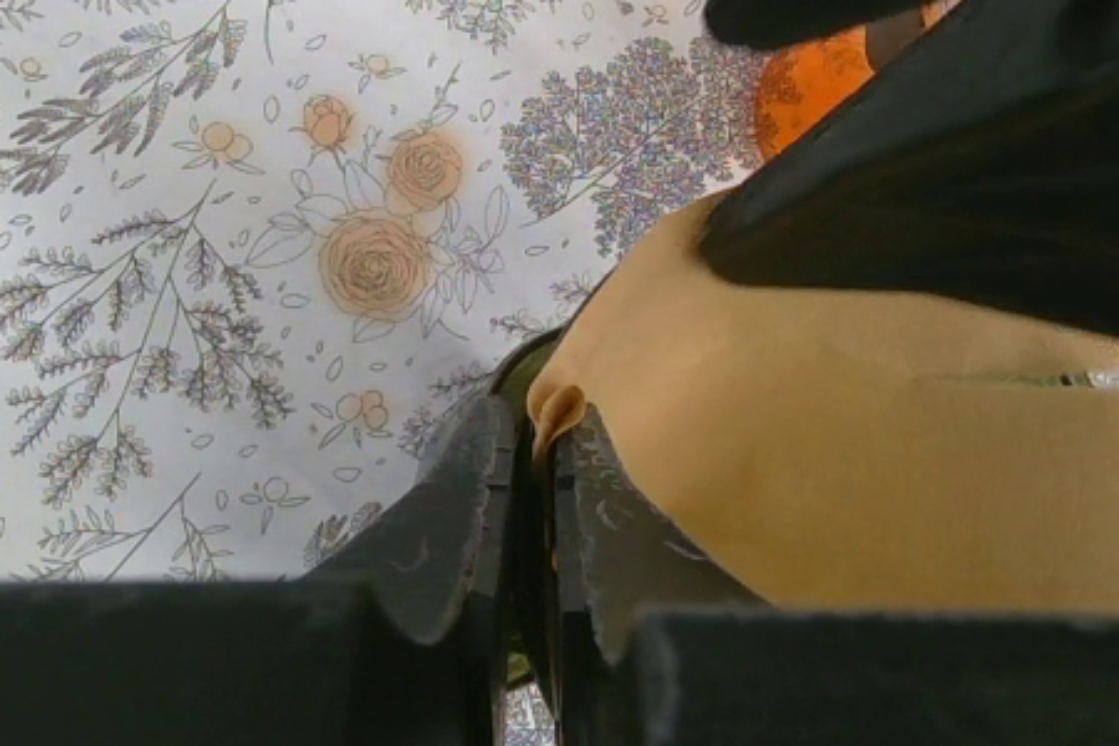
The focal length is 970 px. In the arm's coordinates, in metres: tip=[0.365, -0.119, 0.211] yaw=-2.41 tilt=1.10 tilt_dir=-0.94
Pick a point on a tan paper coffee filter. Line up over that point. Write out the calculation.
Tan paper coffee filter: pixel (866, 443)
Spot straight below the gripper: (533, 428)
Offset right in the image ≈ 0.054 m
Offset up in the image ≈ -0.001 m
Image right, in the arm's axes = (cos(yaw), sin(yaw)) = (cos(-2.41), sin(-2.41)) = (-0.744, -0.668)
Image up, in the arm's axes = (-sin(yaw), cos(yaw)) = (0.668, -0.744)
Move = offset right × image right + offset up × image up = 0.054 × (-0.744, -0.668) + (-0.001) × (0.668, -0.744) = (-0.041, -0.035) m
Goal = tip + move = (0.365, -0.119) + (-0.041, -0.035) = (0.324, -0.154) m
Length of the move = √((-0.041)² + (-0.035)²) = 0.054 m
Lined up before moving (within 0.02 m)? 0.054 ≥ 0.02, so no
